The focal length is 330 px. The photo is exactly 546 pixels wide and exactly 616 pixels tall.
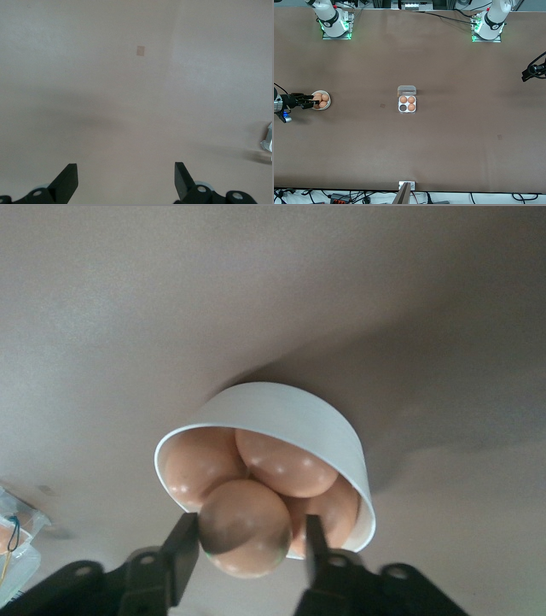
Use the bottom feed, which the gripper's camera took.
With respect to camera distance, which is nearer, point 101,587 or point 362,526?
point 101,587

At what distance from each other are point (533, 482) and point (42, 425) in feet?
1.187

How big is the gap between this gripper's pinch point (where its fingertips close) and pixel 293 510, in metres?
0.023

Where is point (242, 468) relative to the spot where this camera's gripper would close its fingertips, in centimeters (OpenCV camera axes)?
(-0.6, -3.0, 0.8)

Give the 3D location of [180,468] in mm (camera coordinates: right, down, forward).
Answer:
(-48, 28, 167)

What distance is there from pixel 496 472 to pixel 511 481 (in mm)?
11

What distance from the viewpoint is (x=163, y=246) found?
14.1 centimetres

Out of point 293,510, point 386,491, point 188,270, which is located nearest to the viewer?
point 188,270

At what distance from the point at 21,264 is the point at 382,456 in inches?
8.61

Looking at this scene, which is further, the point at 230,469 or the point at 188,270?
the point at 230,469

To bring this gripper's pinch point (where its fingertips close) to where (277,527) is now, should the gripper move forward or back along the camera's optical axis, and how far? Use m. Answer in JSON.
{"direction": "back", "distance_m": 0.020}

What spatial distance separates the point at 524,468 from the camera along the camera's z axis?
0.166m

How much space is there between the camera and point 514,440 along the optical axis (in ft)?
0.514

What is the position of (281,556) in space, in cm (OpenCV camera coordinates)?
(0.3, 6.5, 14.8)

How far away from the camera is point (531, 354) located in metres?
0.127

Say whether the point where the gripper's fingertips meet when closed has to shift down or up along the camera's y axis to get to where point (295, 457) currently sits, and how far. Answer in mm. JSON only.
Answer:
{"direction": "up", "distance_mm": 40}

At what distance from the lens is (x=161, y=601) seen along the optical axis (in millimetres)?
89

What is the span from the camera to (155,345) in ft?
0.597

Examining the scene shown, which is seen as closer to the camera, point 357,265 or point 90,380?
point 357,265

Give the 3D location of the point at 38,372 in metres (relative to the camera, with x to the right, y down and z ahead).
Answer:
(-0.169, -0.028, 0.234)

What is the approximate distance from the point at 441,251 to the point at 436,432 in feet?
0.289

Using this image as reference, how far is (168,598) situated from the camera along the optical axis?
0.351ft

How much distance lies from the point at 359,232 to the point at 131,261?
10.2 cm

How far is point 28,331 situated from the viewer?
20.7 cm

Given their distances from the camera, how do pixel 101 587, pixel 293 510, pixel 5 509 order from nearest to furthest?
pixel 101 587, pixel 293 510, pixel 5 509

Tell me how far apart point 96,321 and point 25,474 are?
309 millimetres

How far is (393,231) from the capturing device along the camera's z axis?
0.112 meters
